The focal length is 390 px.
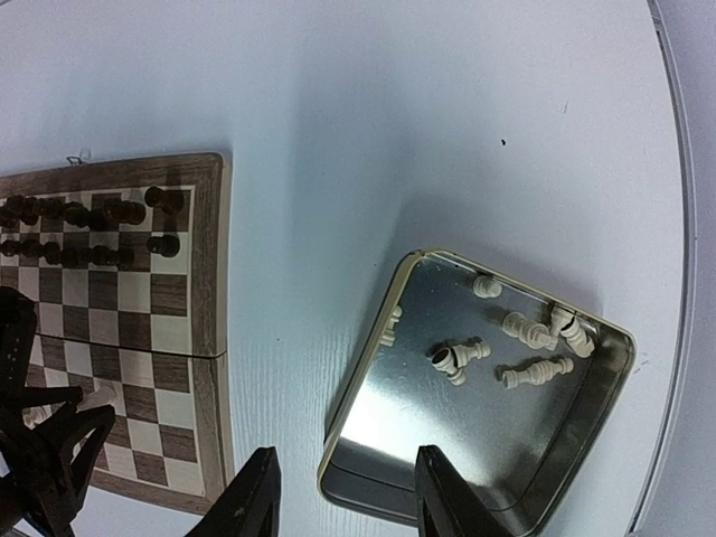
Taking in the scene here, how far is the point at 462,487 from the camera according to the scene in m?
0.071

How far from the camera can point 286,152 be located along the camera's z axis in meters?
0.275

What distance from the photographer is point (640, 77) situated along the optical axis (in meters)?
0.266

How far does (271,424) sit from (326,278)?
0.123 meters

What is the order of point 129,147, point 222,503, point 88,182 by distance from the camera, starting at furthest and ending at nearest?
1. point 129,147
2. point 88,182
3. point 222,503

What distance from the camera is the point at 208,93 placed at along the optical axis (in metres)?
0.275

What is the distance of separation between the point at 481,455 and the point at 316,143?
0.278 metres

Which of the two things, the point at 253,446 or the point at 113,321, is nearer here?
the point at 113,321

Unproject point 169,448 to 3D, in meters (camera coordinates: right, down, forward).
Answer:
(-0.142, 0.141, 0.257)

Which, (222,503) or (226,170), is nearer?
(222,503)

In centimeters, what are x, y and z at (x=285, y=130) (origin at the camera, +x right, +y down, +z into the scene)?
(-4.8, -10.4, 27.4)

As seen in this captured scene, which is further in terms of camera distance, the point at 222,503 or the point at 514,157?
the point at 514,157

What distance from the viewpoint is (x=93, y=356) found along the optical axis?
10.09 inches

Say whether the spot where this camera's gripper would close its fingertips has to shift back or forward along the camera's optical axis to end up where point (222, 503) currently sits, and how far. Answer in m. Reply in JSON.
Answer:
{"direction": "back", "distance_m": 0.028}

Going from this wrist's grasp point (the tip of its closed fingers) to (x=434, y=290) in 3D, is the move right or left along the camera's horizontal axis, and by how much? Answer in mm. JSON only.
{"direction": "right", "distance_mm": 62}

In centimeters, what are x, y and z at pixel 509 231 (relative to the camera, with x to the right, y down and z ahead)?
(12.1, -2.9, 27.3)

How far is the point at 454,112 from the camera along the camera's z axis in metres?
0.272

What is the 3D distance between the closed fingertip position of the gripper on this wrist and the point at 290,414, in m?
0.201

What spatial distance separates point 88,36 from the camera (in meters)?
0.276

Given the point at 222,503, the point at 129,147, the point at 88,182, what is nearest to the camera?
the point at 222,503

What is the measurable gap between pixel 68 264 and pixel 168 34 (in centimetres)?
21.7

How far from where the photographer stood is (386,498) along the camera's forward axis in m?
0.251

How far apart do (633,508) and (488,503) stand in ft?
0.632

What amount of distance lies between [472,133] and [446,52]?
73 millimetres

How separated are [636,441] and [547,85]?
0.340m

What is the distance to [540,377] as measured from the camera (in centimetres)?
25.7

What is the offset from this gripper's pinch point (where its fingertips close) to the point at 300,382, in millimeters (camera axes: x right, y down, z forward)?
(-36, 33, 186)
